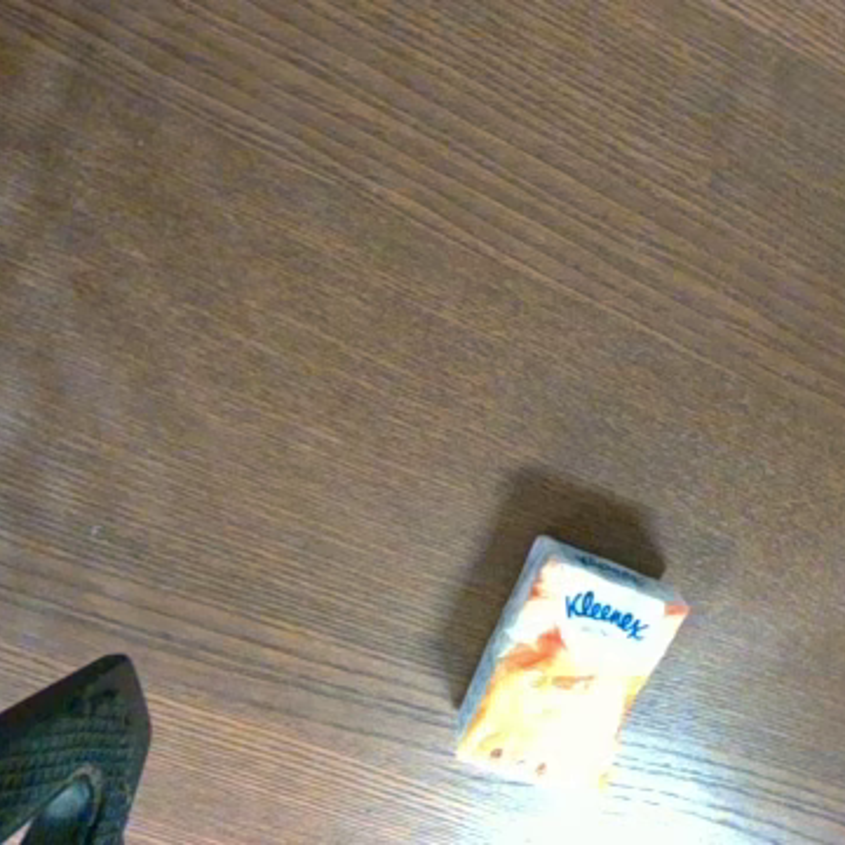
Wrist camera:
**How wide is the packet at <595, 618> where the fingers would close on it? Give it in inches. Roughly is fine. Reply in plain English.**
The packet at <595, 618> has a width of 2 in.

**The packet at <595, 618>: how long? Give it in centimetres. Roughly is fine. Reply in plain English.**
The real-world length of the packet at <595, 618> comes to approximately 8 cm.

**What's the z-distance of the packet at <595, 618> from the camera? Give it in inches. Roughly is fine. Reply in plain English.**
Seen from the camera, the packet at <595, 618> lies at a depth of 9 in.

